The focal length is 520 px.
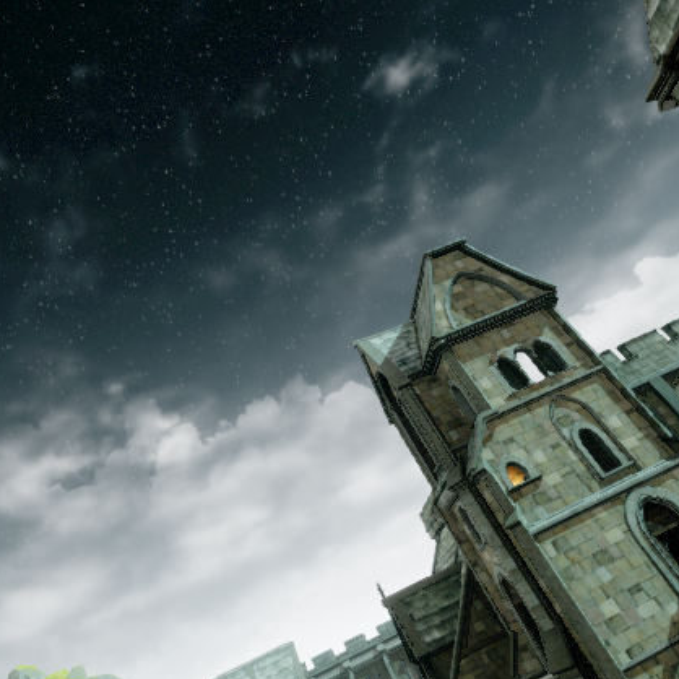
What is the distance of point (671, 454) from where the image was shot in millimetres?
22197

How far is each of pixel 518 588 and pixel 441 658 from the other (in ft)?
29.8

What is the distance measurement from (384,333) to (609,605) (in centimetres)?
1596

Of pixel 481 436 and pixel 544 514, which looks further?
pixel 481 436

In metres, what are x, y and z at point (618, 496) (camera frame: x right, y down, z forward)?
(10.32, 5.88, 20.98)

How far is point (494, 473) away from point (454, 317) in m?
7.61

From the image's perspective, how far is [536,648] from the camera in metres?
22.8

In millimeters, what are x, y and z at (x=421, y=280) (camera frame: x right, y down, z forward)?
(4203, -3176, 28274)

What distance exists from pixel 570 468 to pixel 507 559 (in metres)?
4.41

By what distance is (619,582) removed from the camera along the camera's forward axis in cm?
1937

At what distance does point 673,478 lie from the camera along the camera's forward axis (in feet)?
70.4

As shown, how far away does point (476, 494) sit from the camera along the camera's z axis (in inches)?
907

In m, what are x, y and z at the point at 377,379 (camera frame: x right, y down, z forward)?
(1.96, 2.17, 29.13)

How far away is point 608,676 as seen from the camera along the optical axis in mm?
17905

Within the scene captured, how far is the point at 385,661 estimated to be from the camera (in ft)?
168

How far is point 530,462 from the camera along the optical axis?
71.7 ft

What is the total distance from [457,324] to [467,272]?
3.01 meters

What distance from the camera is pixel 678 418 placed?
25.8m

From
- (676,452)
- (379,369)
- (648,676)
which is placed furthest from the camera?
(379,369)

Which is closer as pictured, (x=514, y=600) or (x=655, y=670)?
(x=655, y=670)

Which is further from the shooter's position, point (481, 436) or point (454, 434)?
point (454, 434)

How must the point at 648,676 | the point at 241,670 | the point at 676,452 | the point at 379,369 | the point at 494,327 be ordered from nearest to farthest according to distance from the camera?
the point at 648,676 < the point at 676,452 < the point at 494,327 < the point at 379,369 < the point at 241,670

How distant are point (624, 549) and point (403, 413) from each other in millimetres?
11634
